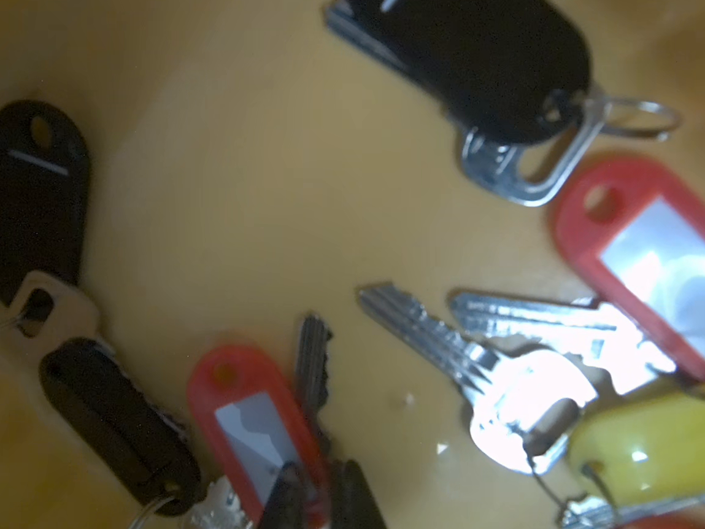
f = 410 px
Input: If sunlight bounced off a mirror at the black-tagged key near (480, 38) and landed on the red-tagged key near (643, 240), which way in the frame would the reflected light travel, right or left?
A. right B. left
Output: A
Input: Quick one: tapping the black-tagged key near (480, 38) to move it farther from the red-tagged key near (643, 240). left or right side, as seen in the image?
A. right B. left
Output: A
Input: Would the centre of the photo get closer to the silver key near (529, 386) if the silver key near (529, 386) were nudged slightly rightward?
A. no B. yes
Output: A
